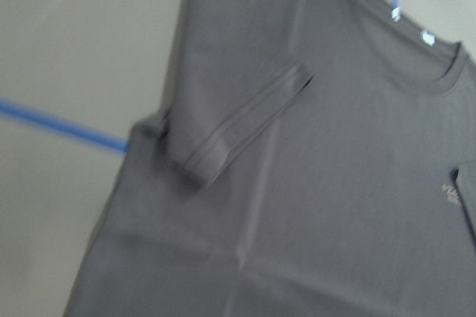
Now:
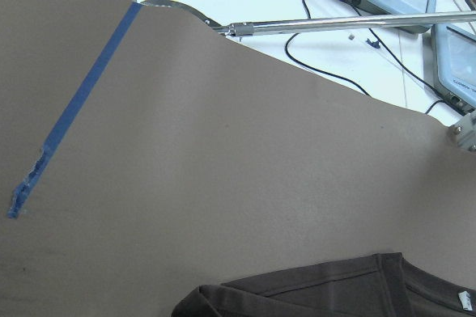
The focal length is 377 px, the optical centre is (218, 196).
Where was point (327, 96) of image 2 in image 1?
out of view
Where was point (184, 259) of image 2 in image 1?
out of view
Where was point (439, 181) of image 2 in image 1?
out of view
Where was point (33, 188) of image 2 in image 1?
out of view
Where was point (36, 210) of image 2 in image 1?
out of view
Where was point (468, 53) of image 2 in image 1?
out of view
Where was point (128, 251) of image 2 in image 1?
out of view
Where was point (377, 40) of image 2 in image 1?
out of view
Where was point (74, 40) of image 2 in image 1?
out of view
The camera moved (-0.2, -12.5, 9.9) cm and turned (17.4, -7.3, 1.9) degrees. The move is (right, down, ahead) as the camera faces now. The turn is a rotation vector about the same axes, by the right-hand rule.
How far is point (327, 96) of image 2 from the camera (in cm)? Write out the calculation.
Match in image 1: out of view, so can't triangulate
Depth by eye ≈ 39.2 cm
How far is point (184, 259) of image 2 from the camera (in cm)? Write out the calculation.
Match in image 1: out of view, so can't triangulate
Depth by eye ≈ 26.0 cm
